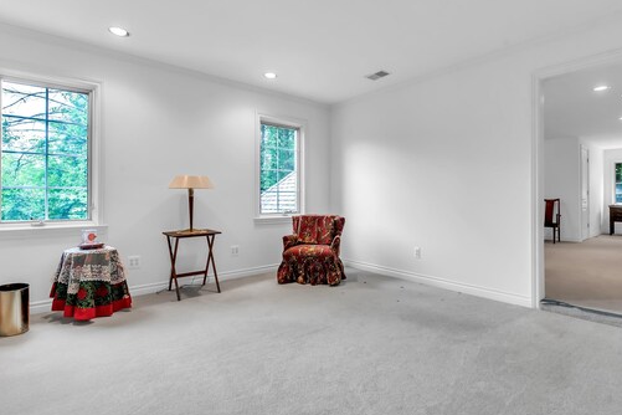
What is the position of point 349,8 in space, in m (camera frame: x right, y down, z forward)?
(0.31, -1.58, 2.77)

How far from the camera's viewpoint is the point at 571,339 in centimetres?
263

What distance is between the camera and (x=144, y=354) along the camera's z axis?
101 inches

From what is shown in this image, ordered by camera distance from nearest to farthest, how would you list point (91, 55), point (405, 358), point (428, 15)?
point (405, 358), point (428, 15), point (91, 55)

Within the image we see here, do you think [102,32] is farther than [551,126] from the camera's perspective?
No

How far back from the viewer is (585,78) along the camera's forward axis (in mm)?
3964

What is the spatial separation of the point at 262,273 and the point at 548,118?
5467 mm

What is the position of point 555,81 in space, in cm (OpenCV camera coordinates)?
(289, -149, 406)

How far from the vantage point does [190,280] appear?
442 cm

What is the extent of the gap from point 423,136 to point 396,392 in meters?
3.14

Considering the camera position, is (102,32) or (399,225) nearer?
(102,32)

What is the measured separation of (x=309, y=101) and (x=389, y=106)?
1284 millimetres

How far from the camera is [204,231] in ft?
13.2

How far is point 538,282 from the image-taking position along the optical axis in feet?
10.9

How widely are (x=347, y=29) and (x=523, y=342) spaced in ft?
9.49

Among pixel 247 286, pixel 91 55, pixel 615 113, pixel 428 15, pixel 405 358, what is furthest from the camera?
pixel 615 113

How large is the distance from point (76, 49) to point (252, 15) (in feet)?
6.18

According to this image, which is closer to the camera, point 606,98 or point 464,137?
point 464,137

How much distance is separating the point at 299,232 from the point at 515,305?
2636 mm

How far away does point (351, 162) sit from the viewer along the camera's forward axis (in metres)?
5.36

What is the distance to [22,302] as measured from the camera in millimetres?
2981

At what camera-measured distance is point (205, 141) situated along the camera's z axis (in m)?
4.43

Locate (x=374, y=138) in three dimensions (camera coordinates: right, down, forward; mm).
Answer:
(898, -974, 4996)
